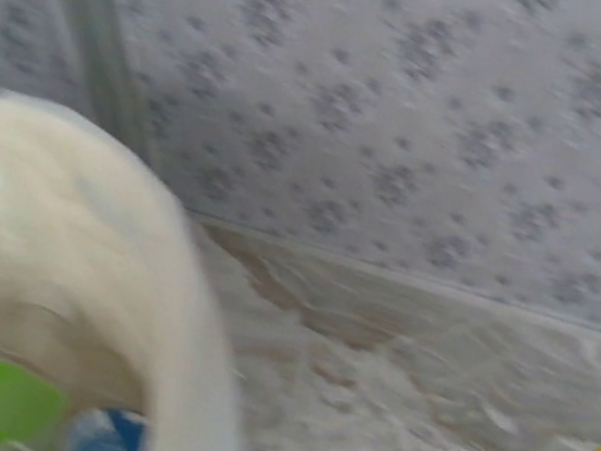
In this picture, how far from the camera is the green-label bottle seen at <5, 400>?
Options: 6.2cm | 13.2cm | 28.1cm
Answer: 28.1cm
Verify: pixel <79, 430> has smaller depth from the camera than pixel <341, 269>.
Options: Yes | No
Answer: Yes
Give me the direct distance from the green-label bottle seen at <5, 400> to pixel <265, 282>.
Options: 29.9cm | 44.5cm
Answer: 29.9cm
Ranking pixel <265, 282> and pixel <118, 444> by distance from the camera, which comes out farther?
Options: pixel <265, 282> | pixel <118, 444>
Answer: pixel <265, 282>
Camera-to-pixel <600, 63> range?
Options: 22.4cm | 37.3cm | 62.1cm
Answer: 37.3cm
How far away from the viewer does pixel <367, 175> sit?
Options: 34.1cm | 50.8cm
Answer: 50.8cm
How far does pixel <501, 172> lie from the point of view of this shot?
Options: 162.4cm | 45.7cm | 69.8cm | 106.5cm
Answer: 45.7cm
